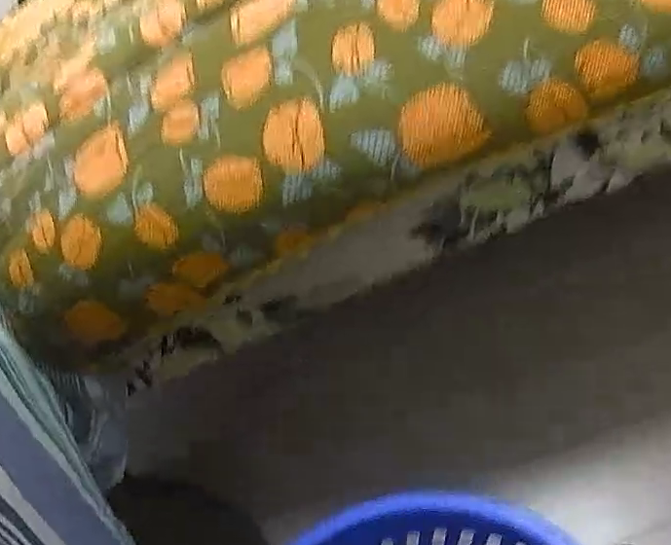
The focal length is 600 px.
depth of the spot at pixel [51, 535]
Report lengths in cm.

I'd estimate 26.4 centimeters.

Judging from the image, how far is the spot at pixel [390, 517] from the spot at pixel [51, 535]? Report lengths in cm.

About 19.1 centimeters apart.

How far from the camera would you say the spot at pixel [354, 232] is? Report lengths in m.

0.523 meters, roughly.

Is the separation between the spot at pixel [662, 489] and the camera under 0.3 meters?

No

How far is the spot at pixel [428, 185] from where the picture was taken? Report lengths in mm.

381 millimeters, roughly.

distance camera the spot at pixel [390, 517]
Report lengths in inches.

I'd say 12.6 inches.

